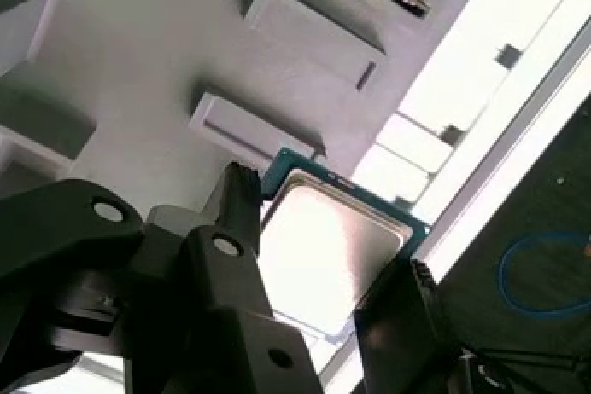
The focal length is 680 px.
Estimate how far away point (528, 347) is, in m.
1.423
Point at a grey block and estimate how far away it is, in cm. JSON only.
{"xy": [279, 14], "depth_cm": 25.8}
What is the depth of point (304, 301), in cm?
15.9
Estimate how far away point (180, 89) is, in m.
0.282
